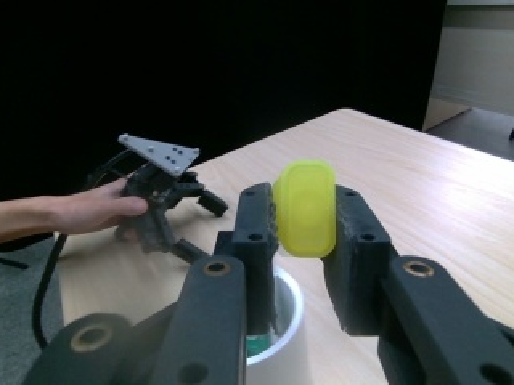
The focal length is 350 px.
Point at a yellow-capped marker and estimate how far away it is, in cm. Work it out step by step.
Position in the image: (304, 183)
Edge pixels: (304, 161), (304, 255)
Span in the image = 255 − 161 = 94 px
True span ≈ 2.5 cm
Depth = focal length × true span ÷ span in the image = 350 × 2.5 ÷ 94 = 9.3 cm
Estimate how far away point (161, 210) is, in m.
0.409
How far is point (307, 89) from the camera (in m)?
1.148
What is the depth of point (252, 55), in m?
1.020
